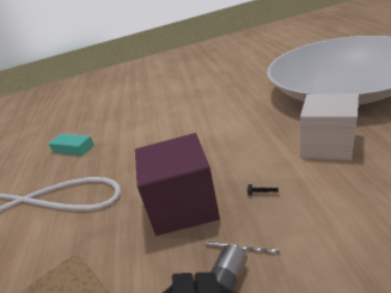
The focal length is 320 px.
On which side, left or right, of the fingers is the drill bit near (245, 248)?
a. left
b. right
b
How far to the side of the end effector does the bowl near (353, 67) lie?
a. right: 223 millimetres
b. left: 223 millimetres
a
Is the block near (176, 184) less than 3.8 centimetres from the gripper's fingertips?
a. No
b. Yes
a
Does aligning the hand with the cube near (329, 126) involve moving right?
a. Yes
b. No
a
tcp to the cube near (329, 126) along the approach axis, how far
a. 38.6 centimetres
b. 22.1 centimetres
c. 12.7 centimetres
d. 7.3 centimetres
c
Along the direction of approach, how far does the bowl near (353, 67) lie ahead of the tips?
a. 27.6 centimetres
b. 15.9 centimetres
a
